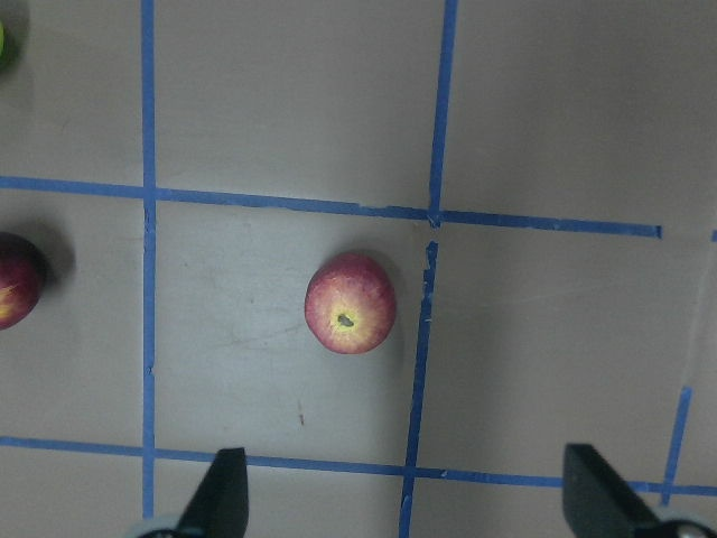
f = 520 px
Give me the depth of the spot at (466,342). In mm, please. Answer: Roughly 458 mm from the viewpoint.
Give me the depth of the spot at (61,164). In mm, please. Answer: Roughly 430 mm from the viewpoint.
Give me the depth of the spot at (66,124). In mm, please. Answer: Roughly 424 mm from the viewpoint.
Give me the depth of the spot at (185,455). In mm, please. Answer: Roughly 480 mm from the viewpoint.
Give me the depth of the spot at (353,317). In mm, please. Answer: Roughly 393 mm from the viewpoint.
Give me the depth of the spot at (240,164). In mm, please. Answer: Roughly 429 mm from the viewpoint.
